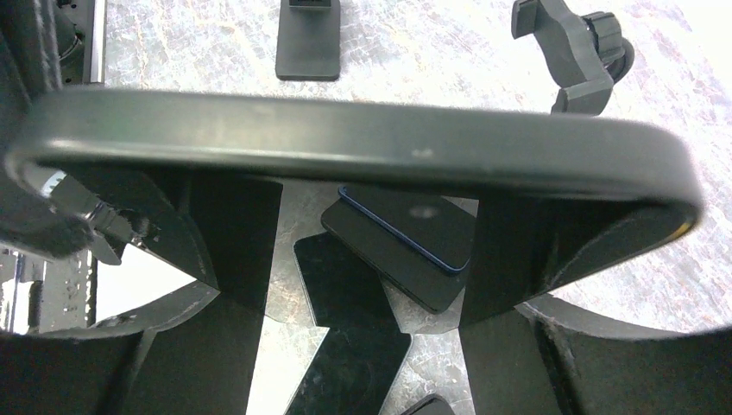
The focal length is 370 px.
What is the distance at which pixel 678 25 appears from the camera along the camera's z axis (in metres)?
0.464

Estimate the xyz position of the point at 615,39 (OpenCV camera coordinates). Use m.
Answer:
(0.128, -0.086, 0.188)

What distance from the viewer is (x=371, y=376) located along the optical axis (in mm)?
314

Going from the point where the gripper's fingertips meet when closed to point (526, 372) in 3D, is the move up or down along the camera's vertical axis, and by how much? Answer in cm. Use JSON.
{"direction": "down", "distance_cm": 1.8}

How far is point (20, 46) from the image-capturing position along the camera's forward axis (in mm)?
94

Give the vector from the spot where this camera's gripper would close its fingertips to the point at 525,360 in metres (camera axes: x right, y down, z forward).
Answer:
(0.036, 0.016, -0.069)

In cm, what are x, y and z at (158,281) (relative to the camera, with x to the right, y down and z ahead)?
(-18.7, 6.6, 33.6)

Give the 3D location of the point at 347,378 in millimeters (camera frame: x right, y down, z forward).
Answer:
(-14, 142, 313)

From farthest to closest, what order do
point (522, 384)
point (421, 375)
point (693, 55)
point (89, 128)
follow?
point (693, 55) > point (421, 375) > point (522, 384) > point (89, 128)

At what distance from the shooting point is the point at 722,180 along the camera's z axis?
0.397 meters

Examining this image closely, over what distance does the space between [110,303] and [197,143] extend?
0.367 metres

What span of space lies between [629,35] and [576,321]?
20.91 inches

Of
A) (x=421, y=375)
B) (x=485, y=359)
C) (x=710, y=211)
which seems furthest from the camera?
(x=710, y=211)

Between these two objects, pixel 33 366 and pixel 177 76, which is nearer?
pixel 33 366

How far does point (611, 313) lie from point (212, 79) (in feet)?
1.535

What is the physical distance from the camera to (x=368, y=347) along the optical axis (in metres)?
0.322

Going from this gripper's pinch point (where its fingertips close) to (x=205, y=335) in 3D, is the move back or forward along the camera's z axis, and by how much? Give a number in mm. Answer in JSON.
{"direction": "back", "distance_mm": 63}

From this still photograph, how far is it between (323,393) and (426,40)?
1.279ft

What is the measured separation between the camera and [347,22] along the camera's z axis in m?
0.441

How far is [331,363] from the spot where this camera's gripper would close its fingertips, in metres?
0.204

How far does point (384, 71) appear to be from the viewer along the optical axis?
16.59 inches

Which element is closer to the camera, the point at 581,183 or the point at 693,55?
the point at 581,183

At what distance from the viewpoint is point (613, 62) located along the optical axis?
0.197m

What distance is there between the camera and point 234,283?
9.6 cm

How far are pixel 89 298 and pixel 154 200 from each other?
1.188ft

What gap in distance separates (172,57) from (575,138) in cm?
47.1

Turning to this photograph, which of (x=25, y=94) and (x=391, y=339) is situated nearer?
(x=25, y=94)
